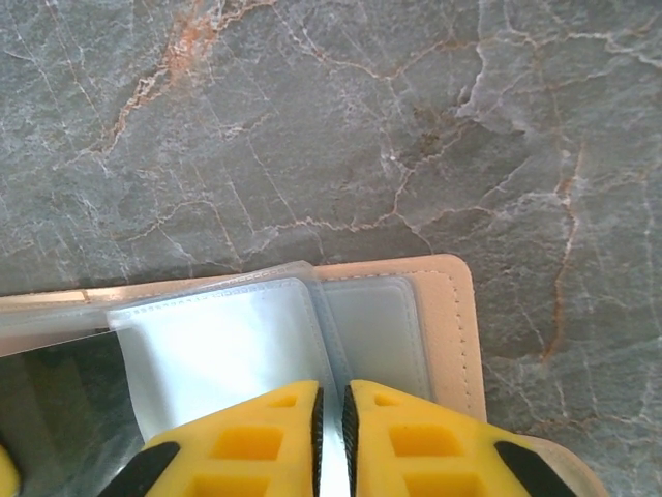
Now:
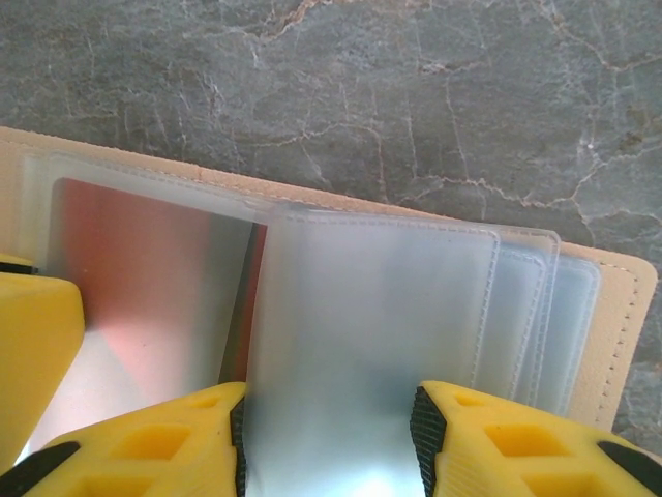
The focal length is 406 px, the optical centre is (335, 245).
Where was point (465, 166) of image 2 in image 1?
[290, 210]
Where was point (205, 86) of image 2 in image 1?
[80, 203]
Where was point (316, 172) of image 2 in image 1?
[178, 249]
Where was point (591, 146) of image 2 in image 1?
[393, 158]
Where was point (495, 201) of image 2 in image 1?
[327, 234]
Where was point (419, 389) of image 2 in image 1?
moved
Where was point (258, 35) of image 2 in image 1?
[100, 151]
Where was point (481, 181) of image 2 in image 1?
[308, 220]
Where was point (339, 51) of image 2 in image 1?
[159, 143]
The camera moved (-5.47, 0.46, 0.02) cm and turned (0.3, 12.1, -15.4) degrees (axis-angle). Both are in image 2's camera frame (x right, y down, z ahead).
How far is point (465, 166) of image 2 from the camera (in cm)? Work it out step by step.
In image 1: (290, 210)
Lens distortion: small
Corrected for the turn = (290, 210) rotated by (-0.3, -12.1, 15.4) degrees = (212, 188)
Disparity in x = 212 - 465 = -253 px
Pixels from centre = 212 - 335 = -123 px
Depth = (focal length × move right - pixels from centre × move ahead) / disparity = (406 × (-5.47) - (-123) × 0.02) / (-253) = (-2220.82 - (-2.46)) / (-253) = -2218.36 / (-253) = 8.8 cm
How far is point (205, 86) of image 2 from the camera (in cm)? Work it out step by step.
In image 1: (80, 203)
Lens distortion: small
Corrected for the turn = (80, 203) rotated by (-0.3, -12.1, 15.4) degrees = (-33, 107)
Disparity in x = -33 - 205 = -238 px
Pixels from centre = -33 - 335 = -368 px
Depth = (focal length × move right - pixels from centre × move ahead) / disparity = (406 × (-5.47) - (-368) × 0.02) / (-238) = (-2220.82 - (-7.36)) / (-238) = -2213.46 / (-238) = 9.3 cm
